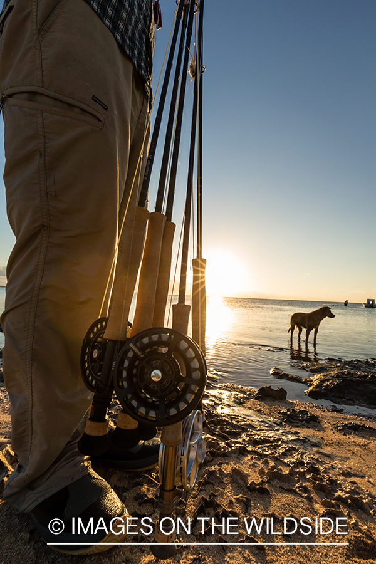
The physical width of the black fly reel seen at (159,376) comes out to 11.0 cm.
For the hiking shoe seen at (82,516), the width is 10.0 cm.
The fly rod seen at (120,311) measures 2.6 cm across.
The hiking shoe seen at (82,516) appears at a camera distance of 43.8 cm.
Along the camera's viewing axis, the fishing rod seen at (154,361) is 38.7 cm out.
